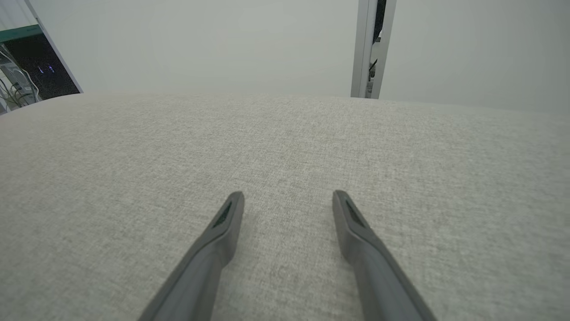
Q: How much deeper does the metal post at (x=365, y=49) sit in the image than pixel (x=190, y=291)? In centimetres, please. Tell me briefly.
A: Roughly 38.9 cm.
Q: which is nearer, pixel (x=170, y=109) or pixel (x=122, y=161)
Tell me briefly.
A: That's pixel (x=122, y=161).
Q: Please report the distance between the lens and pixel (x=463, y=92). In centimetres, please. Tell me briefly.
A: 43.7 cm, roughly.
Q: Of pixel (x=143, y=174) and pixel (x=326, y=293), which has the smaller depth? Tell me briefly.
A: Pixel (x=326, y=293), by the look of it.
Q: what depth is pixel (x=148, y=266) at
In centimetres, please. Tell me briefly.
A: Somewhere near 9.3 cm.
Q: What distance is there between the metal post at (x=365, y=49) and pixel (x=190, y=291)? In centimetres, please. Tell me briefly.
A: It comes to 52.7 cm.
